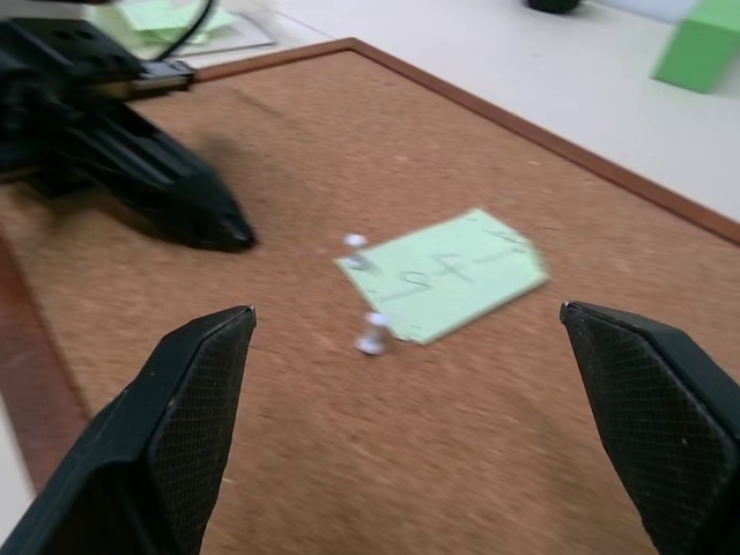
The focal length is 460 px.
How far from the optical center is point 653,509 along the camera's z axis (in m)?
0.072

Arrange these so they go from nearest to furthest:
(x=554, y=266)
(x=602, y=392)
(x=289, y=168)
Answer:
(x=602, y=392) < (x=554, y=266) < (x=289, y=168)

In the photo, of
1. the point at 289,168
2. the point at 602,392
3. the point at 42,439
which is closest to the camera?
the point at 602,392

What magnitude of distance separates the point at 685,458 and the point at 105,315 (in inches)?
6.36

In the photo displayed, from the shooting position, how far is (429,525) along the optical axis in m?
0.115

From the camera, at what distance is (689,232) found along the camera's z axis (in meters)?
0.219

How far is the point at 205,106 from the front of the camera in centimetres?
26.8

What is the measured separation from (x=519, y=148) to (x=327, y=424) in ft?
0.670

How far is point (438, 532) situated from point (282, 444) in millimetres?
47

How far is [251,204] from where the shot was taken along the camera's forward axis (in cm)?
20.4

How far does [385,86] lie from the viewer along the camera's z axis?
31.1 cm

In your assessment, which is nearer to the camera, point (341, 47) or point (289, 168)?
point (289, 168)

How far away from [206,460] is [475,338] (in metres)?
0.109

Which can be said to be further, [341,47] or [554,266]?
[341,47]

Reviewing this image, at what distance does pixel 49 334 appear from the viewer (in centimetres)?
14.5

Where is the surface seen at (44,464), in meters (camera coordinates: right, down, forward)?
(-0.083, 0.049, 0.116)

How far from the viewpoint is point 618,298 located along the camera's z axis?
18.1cm

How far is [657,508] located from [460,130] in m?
0.239

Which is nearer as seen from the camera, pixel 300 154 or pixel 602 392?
pixel 602 392

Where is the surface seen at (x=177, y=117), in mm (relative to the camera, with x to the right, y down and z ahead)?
(-106, -90, 255)

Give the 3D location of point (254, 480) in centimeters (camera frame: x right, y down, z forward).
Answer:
(-2.9, 5.4, 11.9)

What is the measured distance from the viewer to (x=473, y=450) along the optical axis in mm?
131

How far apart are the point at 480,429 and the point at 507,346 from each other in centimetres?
3.5
